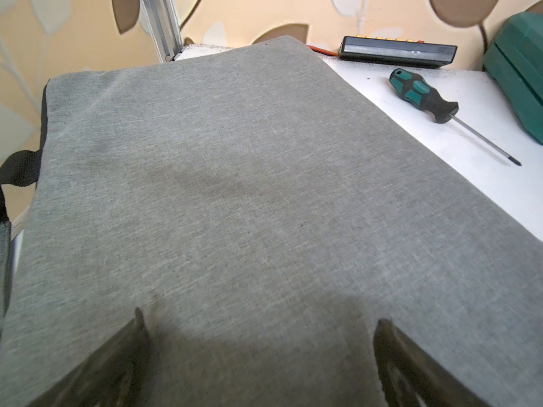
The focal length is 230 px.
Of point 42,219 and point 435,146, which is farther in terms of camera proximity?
point 435,146

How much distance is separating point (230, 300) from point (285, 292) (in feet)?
0.088

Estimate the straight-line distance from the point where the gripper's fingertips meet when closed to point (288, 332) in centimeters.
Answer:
1.6

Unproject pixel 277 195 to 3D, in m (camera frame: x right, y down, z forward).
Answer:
(0.003, -0.005, 0.142)

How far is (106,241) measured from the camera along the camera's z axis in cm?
11.6

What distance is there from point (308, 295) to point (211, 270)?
5.0 centimetres

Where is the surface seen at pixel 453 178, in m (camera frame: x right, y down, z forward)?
(0.125, -0.016, 0.162)

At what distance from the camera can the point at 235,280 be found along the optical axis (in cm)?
11.3

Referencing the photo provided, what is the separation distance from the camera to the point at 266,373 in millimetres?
96

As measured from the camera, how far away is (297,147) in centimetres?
17.0

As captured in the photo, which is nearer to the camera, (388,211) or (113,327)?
(113,327)

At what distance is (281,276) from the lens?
116 mm

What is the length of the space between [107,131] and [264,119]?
122mm

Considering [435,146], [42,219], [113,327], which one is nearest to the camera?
[113,327]

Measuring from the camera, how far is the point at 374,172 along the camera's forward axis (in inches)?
6.27

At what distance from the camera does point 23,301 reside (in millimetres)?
101

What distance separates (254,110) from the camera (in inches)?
7.68

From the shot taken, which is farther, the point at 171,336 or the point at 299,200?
the point at 299,200

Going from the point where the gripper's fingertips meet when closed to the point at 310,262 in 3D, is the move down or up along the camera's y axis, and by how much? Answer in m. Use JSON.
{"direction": "up", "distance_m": 0.021}

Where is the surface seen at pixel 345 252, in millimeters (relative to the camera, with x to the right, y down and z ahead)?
(39, 25, 124)

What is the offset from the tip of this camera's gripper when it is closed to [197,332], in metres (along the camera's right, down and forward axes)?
(-0.029, 0.005, 0.007)

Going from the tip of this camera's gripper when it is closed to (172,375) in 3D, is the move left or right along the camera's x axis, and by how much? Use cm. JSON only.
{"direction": "left", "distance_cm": 3.7}

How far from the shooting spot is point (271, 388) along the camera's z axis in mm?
93

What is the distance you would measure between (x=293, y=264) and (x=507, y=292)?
108 millimetres

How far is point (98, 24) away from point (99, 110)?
0.184m

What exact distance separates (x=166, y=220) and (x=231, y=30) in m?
0.386

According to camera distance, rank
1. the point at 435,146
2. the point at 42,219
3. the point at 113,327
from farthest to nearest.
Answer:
the point at 435,146
the point at 42,219
the point at 113,327
